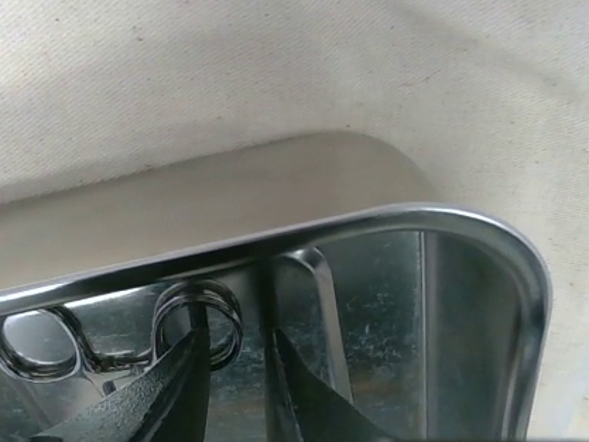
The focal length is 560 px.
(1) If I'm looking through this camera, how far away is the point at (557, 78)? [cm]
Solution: 12.3 centimeters
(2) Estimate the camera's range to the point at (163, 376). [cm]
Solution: 10.1 centimeters
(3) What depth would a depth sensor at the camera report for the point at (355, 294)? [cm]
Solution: 14.8 centimeters
